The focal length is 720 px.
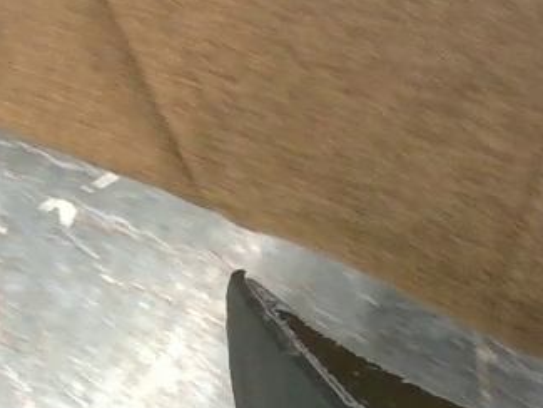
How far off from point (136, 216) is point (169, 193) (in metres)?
0.027

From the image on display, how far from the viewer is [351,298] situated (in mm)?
199

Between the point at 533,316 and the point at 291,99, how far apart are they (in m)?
0.070

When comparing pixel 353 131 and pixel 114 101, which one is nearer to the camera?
pixel 353 131

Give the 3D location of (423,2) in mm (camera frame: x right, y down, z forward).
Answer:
(33, -46, 175)

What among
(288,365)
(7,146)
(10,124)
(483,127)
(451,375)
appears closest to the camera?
(288,365)

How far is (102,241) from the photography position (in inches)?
8.75

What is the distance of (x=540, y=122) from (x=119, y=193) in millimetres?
118

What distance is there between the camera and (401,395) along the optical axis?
0.302 ft

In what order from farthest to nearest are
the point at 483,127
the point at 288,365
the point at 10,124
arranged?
the point at 10,124 > the point at 483,127 > the point at 288,365

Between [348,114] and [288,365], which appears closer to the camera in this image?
[288,365]

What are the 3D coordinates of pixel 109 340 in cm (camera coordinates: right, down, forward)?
(-5.0, 4.2, 21.7)

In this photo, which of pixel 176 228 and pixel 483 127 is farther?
pixel 176 228

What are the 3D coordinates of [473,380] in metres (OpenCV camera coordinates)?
(0.047, 0.043, 0.188)

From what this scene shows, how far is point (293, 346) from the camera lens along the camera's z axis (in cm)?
10.8

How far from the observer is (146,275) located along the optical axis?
0.710ft

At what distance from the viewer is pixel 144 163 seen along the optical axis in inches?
7.69

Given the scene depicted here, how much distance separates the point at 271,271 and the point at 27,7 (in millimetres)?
106

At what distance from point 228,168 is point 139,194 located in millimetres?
48

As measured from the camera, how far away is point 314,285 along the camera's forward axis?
20.2cm

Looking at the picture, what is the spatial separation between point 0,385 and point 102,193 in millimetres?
74

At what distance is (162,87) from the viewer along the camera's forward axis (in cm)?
18.9

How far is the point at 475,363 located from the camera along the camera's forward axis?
18.9 cm
